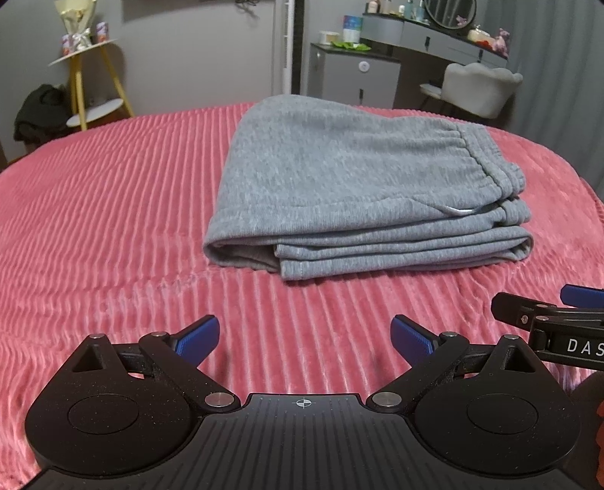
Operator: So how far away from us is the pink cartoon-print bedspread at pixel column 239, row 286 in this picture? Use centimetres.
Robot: I don't see a pink cartoon-print bedspread.
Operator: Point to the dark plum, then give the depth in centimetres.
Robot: I can't tell, because I don't see any dark plum.
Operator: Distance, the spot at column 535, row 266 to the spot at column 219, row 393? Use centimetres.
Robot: Close to 33.4 centimeters.
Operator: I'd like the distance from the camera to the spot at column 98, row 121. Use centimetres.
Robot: Approximately 118.2 centimeters.
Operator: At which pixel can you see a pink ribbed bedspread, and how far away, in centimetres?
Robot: column 112, row 226, 24.9 centimeters
